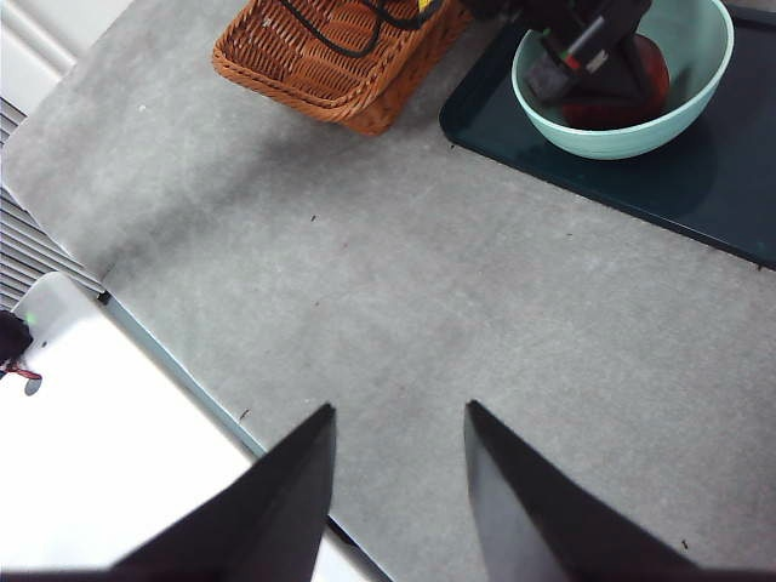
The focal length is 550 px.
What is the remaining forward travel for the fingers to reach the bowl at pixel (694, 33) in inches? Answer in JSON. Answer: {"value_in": 10.1}
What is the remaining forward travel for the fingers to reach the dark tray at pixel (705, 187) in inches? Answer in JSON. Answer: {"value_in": 8.6}
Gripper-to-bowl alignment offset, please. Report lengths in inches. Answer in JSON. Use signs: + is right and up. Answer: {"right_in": 7.0, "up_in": 3.8}
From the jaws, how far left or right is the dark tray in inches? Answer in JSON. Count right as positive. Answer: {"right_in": 7.1}
